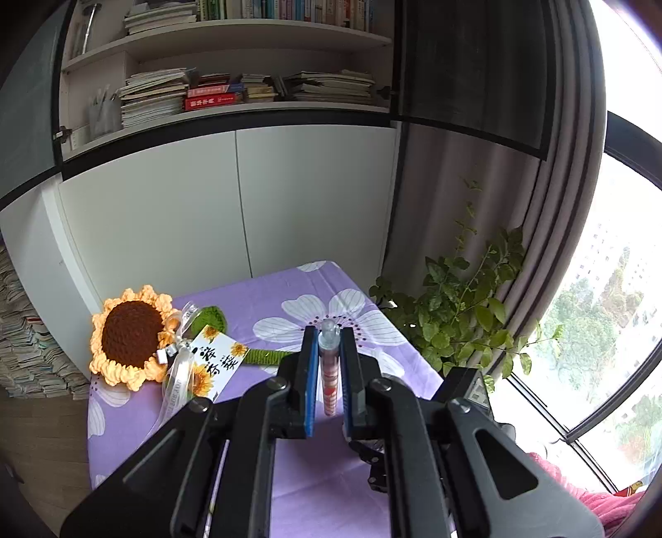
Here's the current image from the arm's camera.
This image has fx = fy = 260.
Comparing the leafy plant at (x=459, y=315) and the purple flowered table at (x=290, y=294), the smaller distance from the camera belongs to the purple flowered table.
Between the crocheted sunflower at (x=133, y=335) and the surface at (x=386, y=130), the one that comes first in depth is the crocheted sunflower at (x=133, y=335).
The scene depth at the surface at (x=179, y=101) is 456 mm.
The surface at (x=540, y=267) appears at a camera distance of 519 mm.
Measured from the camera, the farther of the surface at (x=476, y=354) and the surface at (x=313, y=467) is the surface at (x=476, y=354).
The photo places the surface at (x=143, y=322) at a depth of 327 mm.
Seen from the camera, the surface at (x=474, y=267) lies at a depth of 677 mm.
